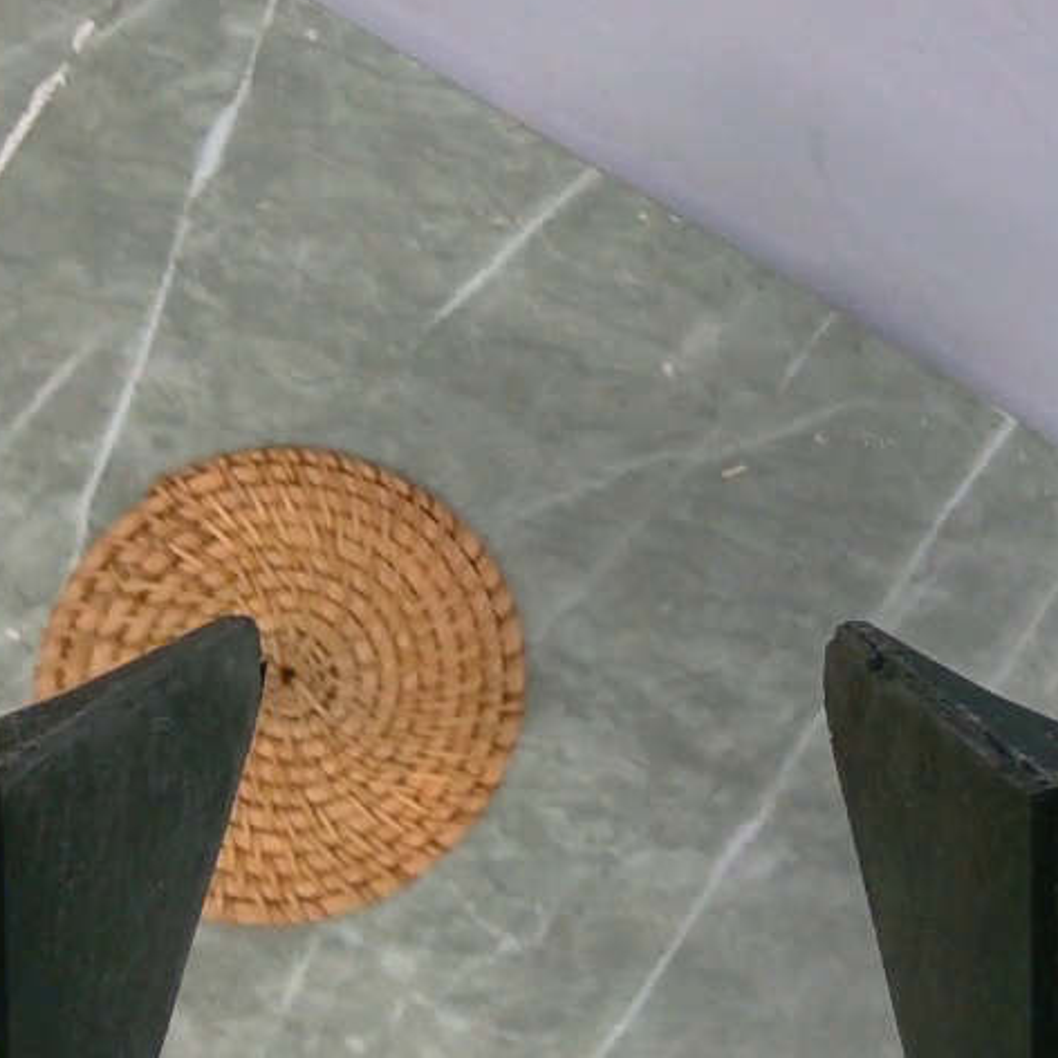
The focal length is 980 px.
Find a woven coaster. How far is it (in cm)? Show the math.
Location: (292, 536)
Edge pixels: (156, 483), (438, 854)
Size in the image = √((438 - 156)² + (854 - 483)²) = 466 px
Real size ≈ 10.7 cm
Distance from the camera = focal length · real size / size in the image = 980 · 10.7 / 466 = 22.5 cm
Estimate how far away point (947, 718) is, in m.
0.098
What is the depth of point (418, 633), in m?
0.232
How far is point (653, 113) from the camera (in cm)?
24.5
